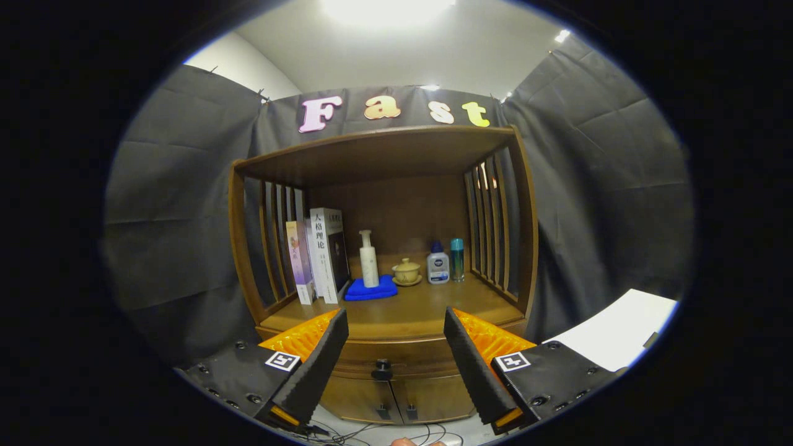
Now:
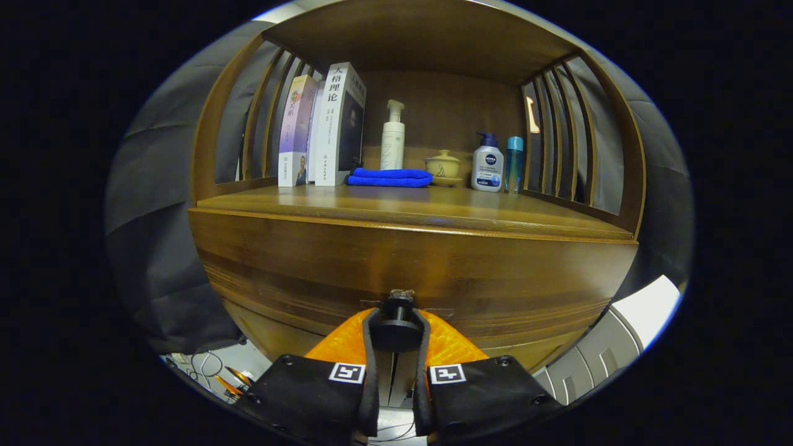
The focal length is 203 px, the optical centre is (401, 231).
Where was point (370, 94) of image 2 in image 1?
[344, 214]
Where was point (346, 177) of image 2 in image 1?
[343, 295]
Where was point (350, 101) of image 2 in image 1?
[333, 238]
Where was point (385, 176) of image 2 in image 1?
[367, 293]
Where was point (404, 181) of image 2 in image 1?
[380, 294]
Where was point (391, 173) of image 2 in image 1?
[371, 290]
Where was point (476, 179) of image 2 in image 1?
[430, 278]
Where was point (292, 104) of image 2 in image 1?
[293, 249]
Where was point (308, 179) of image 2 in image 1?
[318, 295]
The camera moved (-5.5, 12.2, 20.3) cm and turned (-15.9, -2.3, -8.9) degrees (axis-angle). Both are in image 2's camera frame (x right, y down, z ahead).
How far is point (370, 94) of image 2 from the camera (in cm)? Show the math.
Match in image 1: (344, 214)
Lens distortion: too large to triangulate
Estimated depth ≈ 39.4 cm
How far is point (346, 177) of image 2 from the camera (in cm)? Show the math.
Match in image 1: (343, 295)
Lens distortion: too large to triangulate
Estimated depth ≈ 31.2 cm
